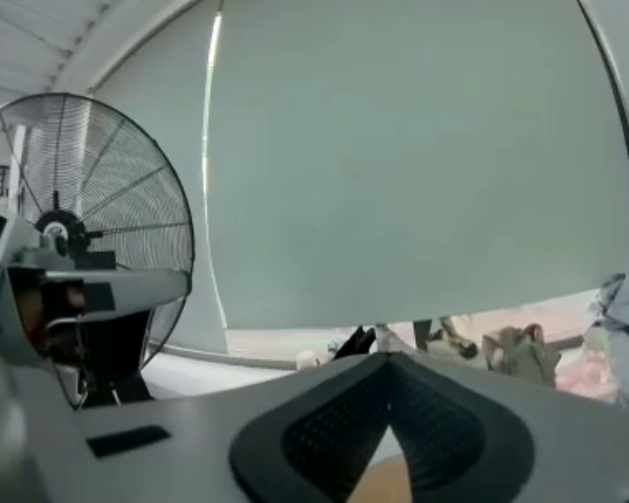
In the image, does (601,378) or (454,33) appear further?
(454,33)

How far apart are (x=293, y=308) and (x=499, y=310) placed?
2.526 ft

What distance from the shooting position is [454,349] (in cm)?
55.7

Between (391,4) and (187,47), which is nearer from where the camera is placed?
(391,4)

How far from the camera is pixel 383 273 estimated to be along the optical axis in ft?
2.766

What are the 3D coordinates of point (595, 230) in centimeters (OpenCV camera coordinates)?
(94.3, -5.2, 50.5)

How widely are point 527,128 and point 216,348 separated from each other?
1.618m

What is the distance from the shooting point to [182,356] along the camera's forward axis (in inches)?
59.63

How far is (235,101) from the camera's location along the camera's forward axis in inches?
41.18

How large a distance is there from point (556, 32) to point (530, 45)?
0.163 meters

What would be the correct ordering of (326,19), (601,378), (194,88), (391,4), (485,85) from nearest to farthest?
(601,378) < (485,85) < (391,4) < (326,19) < (194,88)

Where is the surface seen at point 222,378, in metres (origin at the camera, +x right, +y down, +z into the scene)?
(-0.464, 0.606, 1.181)

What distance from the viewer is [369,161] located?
82.1 cm

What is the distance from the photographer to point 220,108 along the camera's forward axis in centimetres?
108.6

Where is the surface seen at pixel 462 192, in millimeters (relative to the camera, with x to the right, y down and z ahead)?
(478, -193, 701)

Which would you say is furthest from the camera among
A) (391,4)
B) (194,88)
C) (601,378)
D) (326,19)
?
(194,88)

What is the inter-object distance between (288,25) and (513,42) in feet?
3.185

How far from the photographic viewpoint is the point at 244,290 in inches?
43.18

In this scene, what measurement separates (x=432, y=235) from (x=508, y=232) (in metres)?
0.264

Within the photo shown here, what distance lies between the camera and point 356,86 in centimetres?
81.2

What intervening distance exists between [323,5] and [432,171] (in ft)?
3.027

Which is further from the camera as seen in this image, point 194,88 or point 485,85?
point 194,88

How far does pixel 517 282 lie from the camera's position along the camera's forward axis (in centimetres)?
65.3
